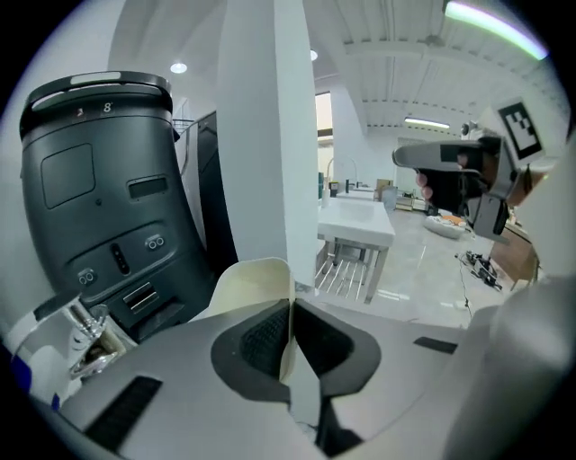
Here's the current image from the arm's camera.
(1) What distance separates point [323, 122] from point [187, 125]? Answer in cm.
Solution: 509.0
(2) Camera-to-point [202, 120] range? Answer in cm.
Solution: 49.0
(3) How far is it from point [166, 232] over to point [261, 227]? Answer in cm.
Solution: 30.7
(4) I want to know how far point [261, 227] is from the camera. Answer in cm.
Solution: 36.0
